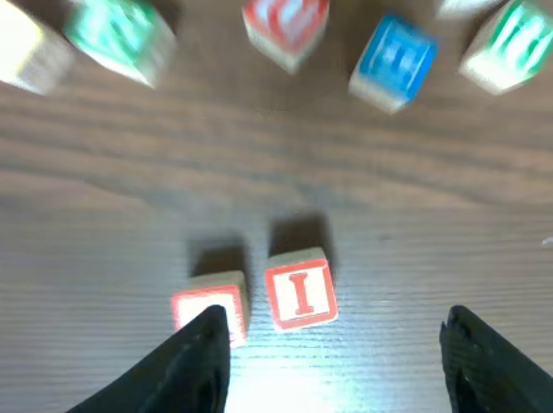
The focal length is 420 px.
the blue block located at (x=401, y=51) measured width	1.2in
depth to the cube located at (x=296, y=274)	7.7in
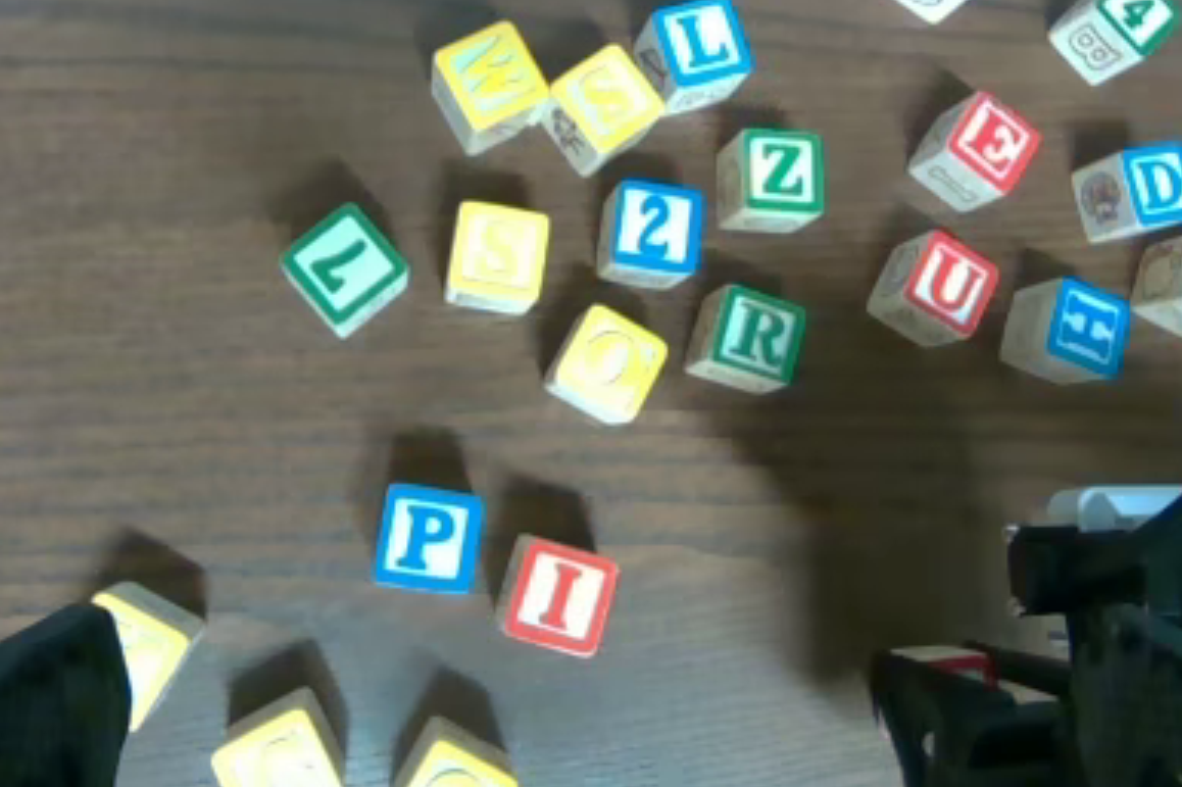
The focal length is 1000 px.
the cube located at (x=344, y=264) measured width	1.3in
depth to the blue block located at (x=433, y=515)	12.2in
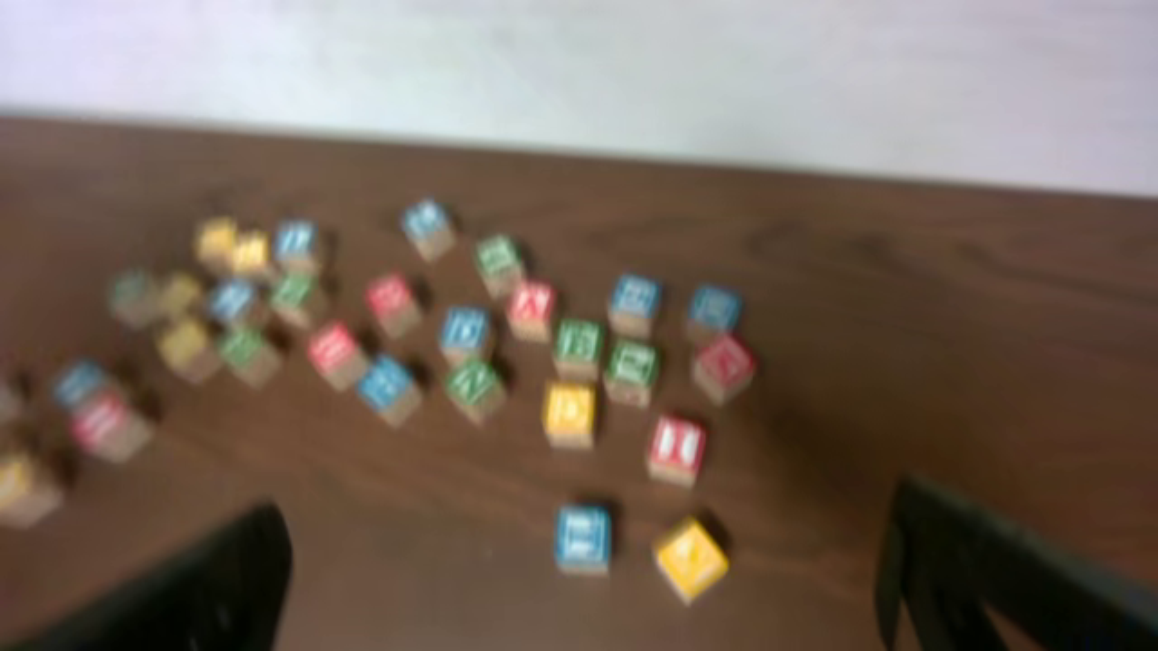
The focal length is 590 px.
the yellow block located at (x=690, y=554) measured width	1.3in
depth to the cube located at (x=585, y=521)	14.1in
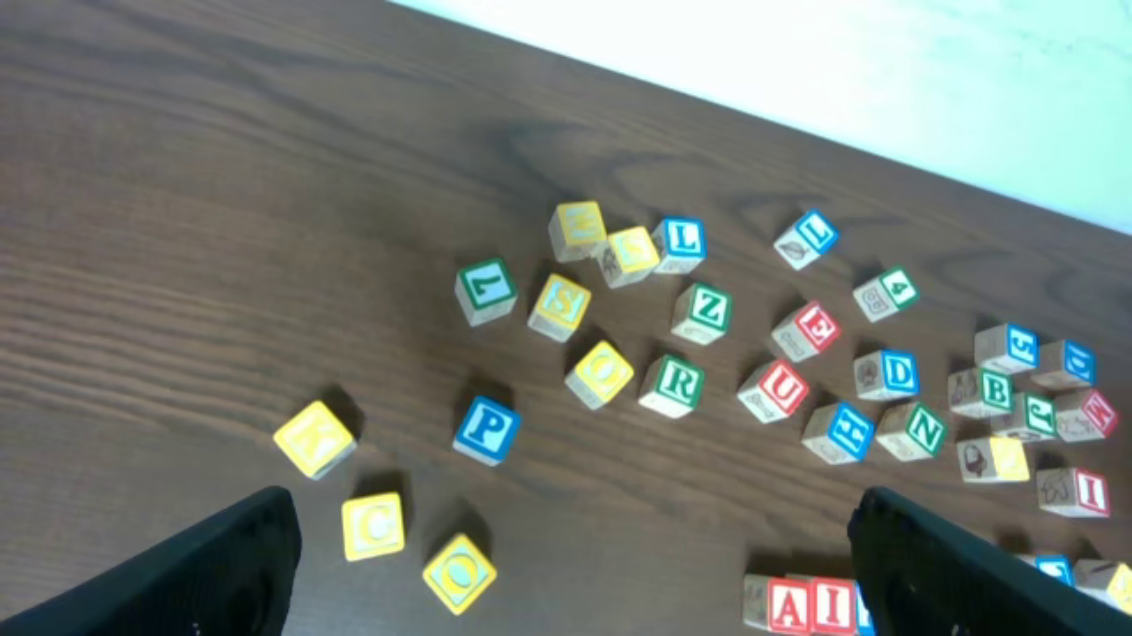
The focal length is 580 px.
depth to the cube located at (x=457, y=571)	12.1in
